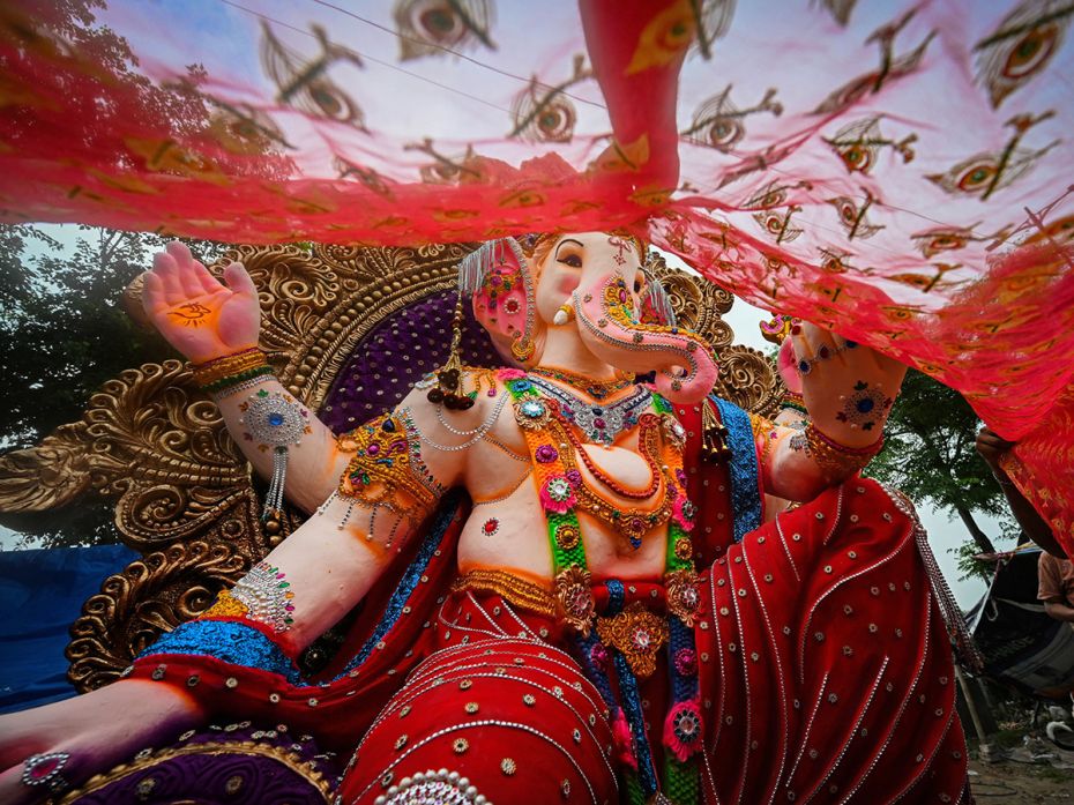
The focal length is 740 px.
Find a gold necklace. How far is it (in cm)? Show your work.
Position in the image: (583, 382)
Endpoints: (530, 371), (628, 387)
Size in pixels = sqrt((628 - 530)^2 + (387 - 371)^2) = 99 px
True size ≈ 34.5 cm
Depth = focal length * true size / size in pixels = 740 * 34.5 / 99 = 257.9 cm
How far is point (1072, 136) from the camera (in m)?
1.27
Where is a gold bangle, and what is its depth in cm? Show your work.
Position in the image: (838, 454)
Endpoints: (806, 441), (869, 461)
Size in pixels = sqrt((869 - 806)^2 + (461 - 441)^2) = 66 px
True size ≈ 19.4 cm
Depth = focal length * true size / size in pixels = 740 * 19.4 / 66 = 217.5 cm
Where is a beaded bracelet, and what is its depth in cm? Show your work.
Position in the image: (231, 370)
Endpoints: (194, 381), (265, 360)
Size in pixels = sqrt((265 - 194)^2 + (381 - 360)^2) = 74 px
True size ≈ 22.7 cm
Depth = focal length * true size / size in pixels = 740 * 22.7 / 74 = 227.0 cm
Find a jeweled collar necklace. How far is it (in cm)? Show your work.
Position in the image: (597, 412)
Endpoints: (528, 379), (636, 420)
Size in pixels = sqrt((636 - 528)^2 + (420 - 379)^2) = 116 px
True size ≈ 38.7 cm
Depth = focal length * true size / size in pixels = 740 * 38.7 / 116 = 246.9 cm
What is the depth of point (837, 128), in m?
1.38
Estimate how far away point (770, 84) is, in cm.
134.8
